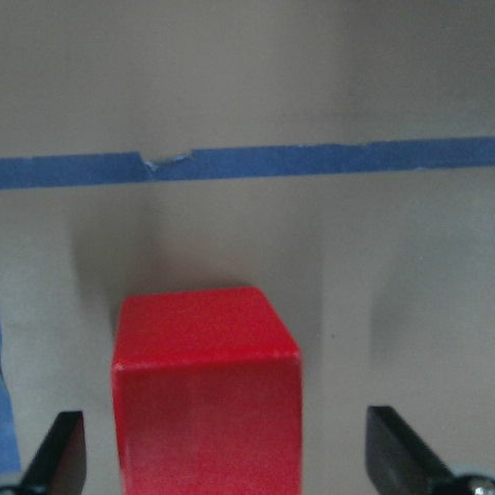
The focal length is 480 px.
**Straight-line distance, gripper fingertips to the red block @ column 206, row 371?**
0.051 m

